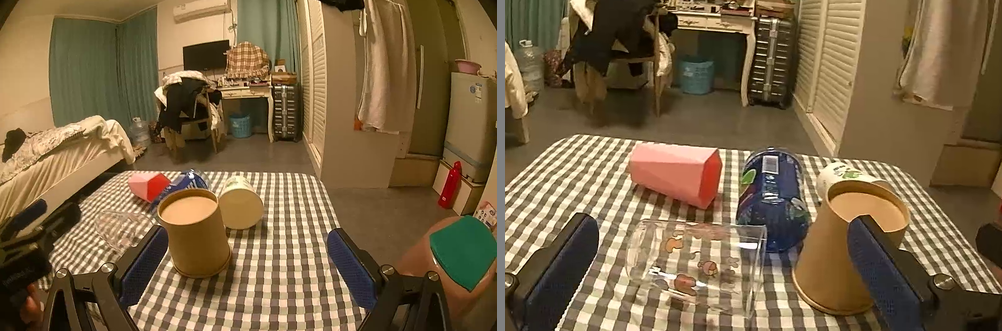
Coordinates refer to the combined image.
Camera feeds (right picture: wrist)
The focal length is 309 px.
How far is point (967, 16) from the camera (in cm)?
102.5
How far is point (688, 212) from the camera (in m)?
0.330
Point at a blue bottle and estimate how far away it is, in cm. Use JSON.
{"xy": [773, 202], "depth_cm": 25.9}
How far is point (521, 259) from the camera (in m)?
0.219
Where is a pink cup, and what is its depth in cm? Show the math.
Location: (676, 175)
Edge pixels: (669, 197), (678, 145)
Span in pixels = sqrt((678 - 669)^2 + (197 - 145)^2) = 53 px
Actual span: about 5.9 cm
Depth = focal length * actual span / span in pixels = 309 * 5.9 / 53 = 34.4 cm
